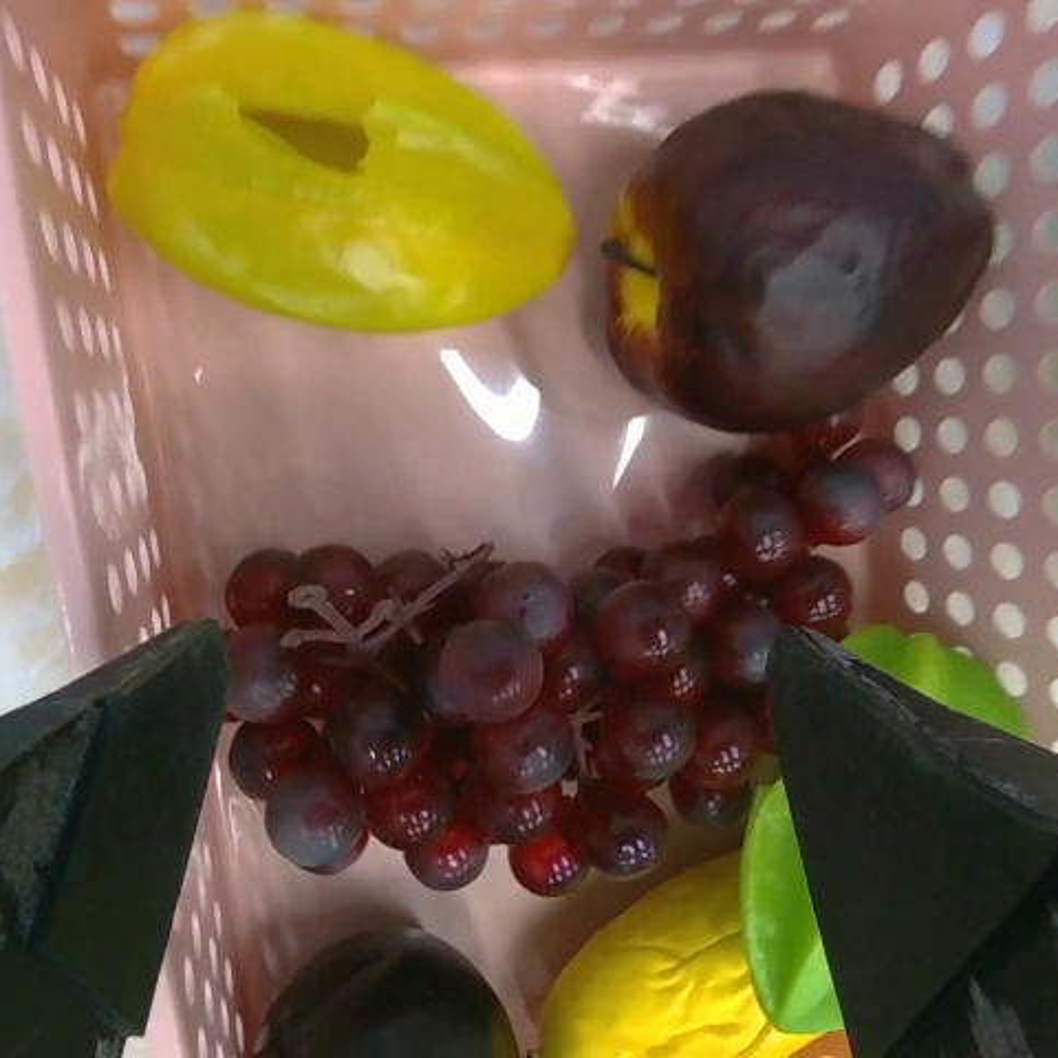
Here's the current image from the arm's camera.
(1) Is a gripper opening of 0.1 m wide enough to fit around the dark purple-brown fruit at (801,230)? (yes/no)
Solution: yes
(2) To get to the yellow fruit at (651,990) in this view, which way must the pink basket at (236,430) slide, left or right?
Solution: right
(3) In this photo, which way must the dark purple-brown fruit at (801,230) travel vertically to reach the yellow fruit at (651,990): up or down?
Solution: down
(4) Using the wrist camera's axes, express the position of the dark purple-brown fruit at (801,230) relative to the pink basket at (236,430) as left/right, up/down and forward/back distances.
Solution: right by 0.12 m, up by 0.03 m and back by 0.05 m
